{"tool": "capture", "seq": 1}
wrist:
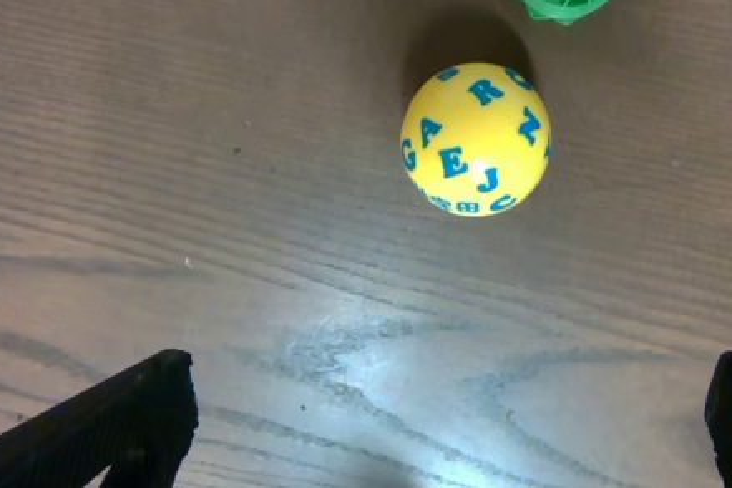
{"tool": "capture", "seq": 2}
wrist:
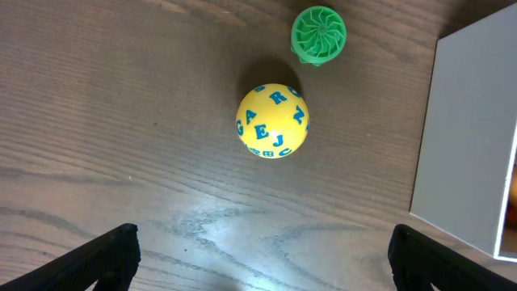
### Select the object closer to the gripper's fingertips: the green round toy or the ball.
The ball

